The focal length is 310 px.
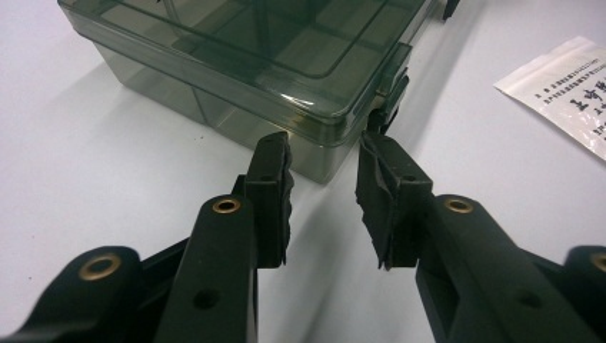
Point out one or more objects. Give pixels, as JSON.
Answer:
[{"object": "smoky compartment box", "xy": [236, 65]}]

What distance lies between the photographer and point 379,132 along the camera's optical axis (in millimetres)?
126

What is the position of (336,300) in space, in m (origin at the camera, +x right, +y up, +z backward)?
(0.012, -0.045, -0.108)

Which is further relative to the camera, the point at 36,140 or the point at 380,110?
the point at 36,140

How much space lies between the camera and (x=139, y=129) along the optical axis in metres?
0.150

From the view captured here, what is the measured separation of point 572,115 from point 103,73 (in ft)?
0.803

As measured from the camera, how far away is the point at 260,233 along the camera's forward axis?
78 mm

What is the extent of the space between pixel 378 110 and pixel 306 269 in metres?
0.066

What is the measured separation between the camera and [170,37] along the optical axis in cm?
11.6

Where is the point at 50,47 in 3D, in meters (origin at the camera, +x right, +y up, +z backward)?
(-0.150, 0.074, -0.183)

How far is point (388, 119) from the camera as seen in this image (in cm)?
12.2

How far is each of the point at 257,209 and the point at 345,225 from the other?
0.056 metres

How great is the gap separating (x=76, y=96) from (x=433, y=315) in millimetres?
189

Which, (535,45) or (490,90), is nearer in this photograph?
(490,90)

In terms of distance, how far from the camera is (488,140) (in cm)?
14.5

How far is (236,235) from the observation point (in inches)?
2.53

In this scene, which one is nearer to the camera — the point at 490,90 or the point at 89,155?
the point at 89,155

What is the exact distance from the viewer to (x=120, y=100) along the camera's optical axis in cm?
16.0
